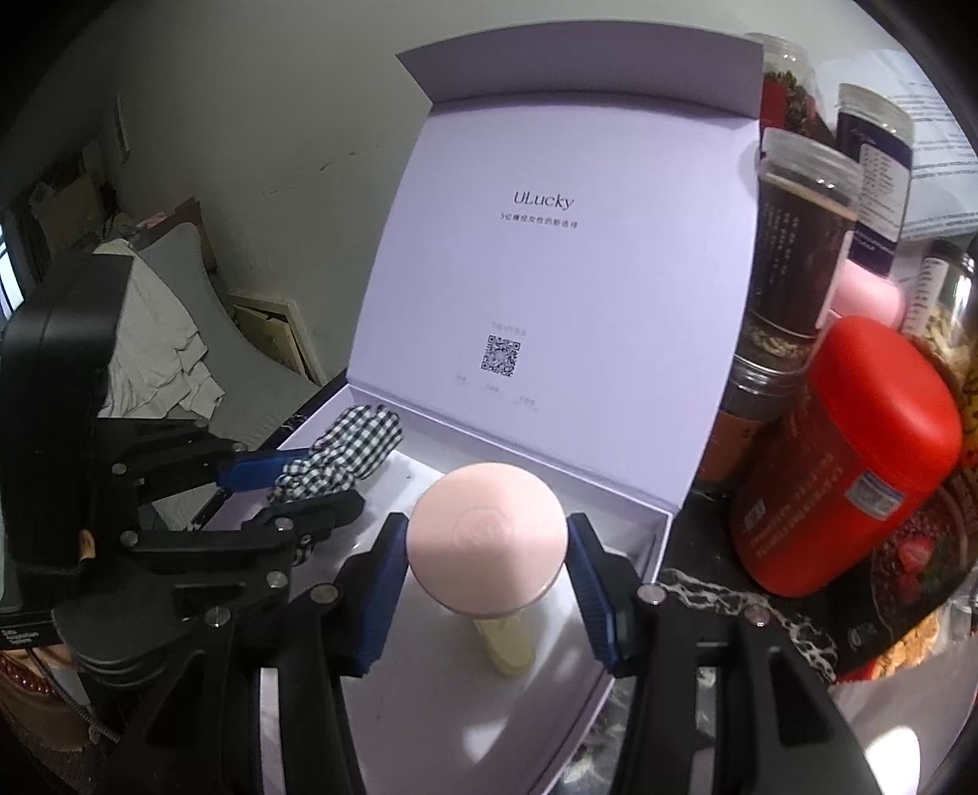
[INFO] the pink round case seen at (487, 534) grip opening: 4.8 cm
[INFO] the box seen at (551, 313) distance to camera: 17.9 cm
